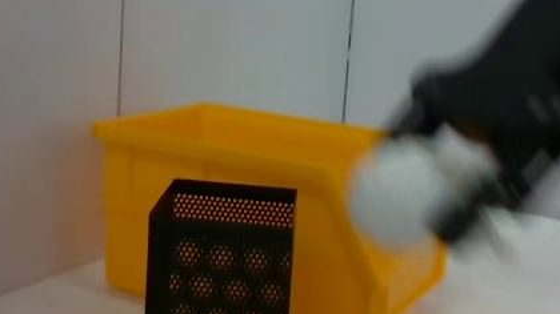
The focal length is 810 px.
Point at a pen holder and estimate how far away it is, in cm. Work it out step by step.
Location: (216, 300)
Endpoints: (146, 284), (291, 292)
Size in pixels = sqrt((291 - 146)^2 + (292 - 284)^2) = 145 px
Actual size ≈ 7.0 cm
Depth = focal length * actual size / size in pixels = 810 * 7.0 / 145 = 39.1 cm
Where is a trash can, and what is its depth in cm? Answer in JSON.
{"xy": [236, 178], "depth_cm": 49.8}
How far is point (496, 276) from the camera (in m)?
0.651
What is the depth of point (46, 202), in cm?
57.6
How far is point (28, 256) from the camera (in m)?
0.569
